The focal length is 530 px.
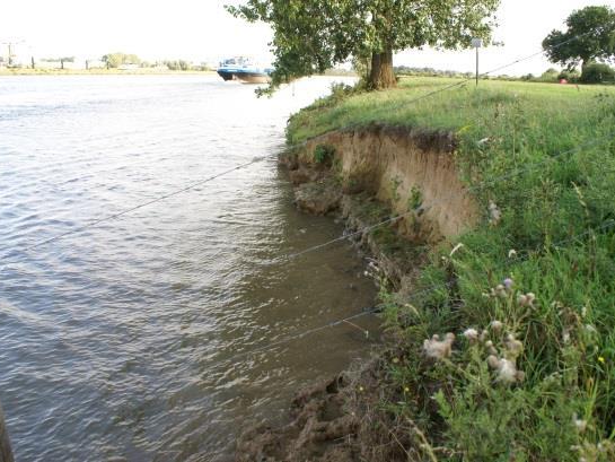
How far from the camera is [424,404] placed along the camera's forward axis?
4.05 meters

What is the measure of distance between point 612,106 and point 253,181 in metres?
12.5

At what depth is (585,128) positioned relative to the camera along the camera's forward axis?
6.61 meters

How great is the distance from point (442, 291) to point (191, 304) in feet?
16.3

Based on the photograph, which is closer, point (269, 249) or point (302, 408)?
point (302, 408)

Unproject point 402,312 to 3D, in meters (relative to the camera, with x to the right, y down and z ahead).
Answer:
(0.88, 0.75, 4.96)

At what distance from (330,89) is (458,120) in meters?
13.9

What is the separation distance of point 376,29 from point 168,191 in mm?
8344

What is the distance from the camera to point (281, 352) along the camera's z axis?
22.9 ft

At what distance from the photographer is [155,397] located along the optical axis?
629 cm

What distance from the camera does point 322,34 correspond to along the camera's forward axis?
17.4 meters

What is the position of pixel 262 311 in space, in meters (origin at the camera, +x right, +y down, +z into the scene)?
(-0.70, 1.24, 8.27)

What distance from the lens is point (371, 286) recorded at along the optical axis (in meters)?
8.72

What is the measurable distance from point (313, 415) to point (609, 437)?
2866 mm

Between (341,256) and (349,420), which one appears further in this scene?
(341,256)

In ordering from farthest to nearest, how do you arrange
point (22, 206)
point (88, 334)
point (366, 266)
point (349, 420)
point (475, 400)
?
point (22, 206) > point (366, 266) > point (88, 334) > point (349, 420) > point (475, 400)

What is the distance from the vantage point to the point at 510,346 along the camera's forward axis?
93.7 inches

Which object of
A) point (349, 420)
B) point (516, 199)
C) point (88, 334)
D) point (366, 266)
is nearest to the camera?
point (349, 420)

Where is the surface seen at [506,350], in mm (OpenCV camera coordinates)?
(902, 543, 2423)

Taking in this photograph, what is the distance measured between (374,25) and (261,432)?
47.6 feet

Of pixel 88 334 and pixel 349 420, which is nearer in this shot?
pixel 349 420

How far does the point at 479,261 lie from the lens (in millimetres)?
4332

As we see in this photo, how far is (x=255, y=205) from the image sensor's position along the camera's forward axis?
14.9 meters
